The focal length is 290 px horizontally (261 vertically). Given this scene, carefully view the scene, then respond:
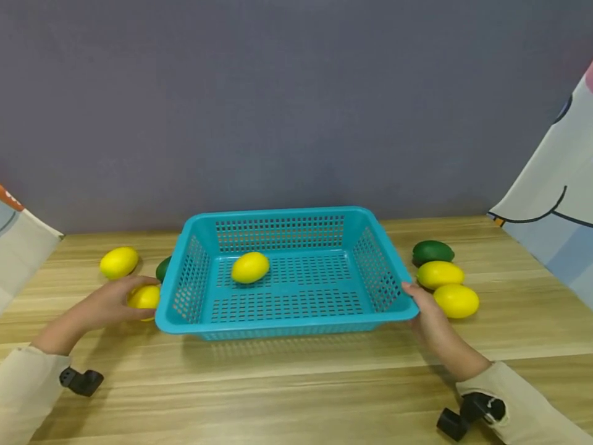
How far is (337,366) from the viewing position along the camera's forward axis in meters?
0.415

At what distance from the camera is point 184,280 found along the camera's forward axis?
444 mm

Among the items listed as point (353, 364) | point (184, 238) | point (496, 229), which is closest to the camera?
point (353, 364)

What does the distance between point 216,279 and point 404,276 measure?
32.6 cm

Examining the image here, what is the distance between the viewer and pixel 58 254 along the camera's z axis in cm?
59.6

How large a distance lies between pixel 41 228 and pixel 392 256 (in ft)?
2.253

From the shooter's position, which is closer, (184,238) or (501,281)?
(184,238)

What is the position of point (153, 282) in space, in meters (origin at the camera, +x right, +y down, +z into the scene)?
(-0.228, 0.105, 0.447)

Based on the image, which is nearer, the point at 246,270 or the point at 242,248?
the point at 246,270

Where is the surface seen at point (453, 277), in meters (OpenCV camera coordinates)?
(0.270, 0.106, 0.513)

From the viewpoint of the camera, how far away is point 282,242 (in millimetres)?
583

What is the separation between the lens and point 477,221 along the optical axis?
70.8 centimetres

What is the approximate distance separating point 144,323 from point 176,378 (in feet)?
0.375

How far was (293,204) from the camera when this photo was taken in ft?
6.807

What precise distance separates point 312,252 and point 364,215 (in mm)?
137

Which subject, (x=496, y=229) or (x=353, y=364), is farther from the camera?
(x=496, y=229)

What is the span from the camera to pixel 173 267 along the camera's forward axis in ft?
1.416

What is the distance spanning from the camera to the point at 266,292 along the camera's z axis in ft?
1.699

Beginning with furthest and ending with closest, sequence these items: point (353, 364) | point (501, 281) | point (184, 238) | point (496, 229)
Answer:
1. point (496, 229)
2. point (501, 281)
3. point (184, 238)
4. point (353, 364)

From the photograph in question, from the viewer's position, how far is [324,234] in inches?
22.95

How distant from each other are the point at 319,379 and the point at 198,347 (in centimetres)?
18.6

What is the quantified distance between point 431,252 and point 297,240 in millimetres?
252

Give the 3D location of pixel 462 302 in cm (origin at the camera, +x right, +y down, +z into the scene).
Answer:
(25.8, 13.8, 46.3)
